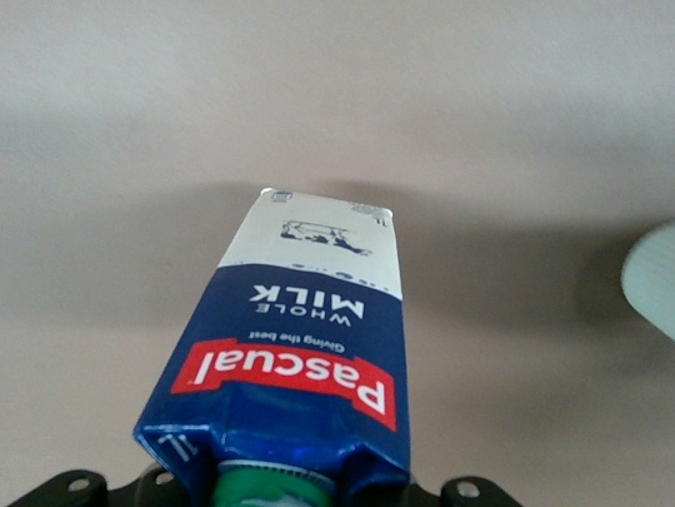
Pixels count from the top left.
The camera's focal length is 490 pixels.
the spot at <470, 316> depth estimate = 373 millimetres
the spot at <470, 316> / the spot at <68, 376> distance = 335 millimetres
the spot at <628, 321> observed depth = 373 millimetres
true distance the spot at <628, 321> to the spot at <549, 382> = 74 millimetres
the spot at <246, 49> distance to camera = 317 millimetres
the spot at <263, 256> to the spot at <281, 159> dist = 187 millimetres
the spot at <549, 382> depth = 389 millimetres
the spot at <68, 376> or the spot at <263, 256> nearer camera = the spot at <263, 256>
